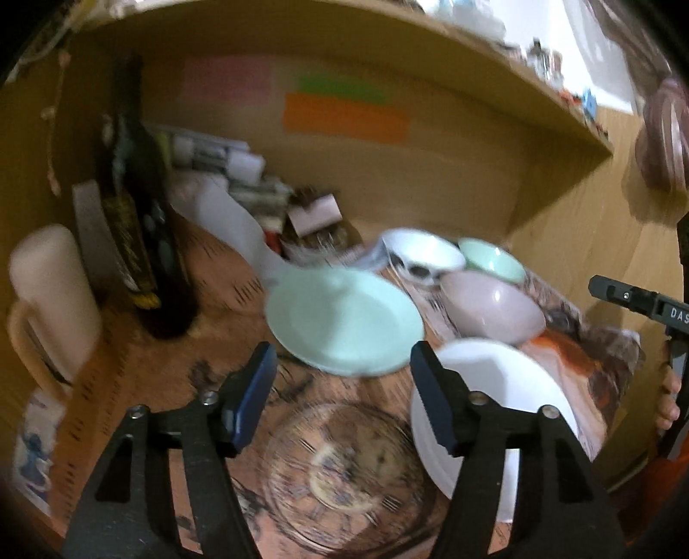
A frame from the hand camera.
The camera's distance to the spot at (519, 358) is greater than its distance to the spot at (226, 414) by 0.173 m.
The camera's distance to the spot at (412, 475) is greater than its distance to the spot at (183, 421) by 0.094 m.
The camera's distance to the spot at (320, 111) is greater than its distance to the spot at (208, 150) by 0.113 m.
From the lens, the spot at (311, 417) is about 0.197 m away.
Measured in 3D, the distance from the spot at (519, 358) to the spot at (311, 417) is 0.229 m.
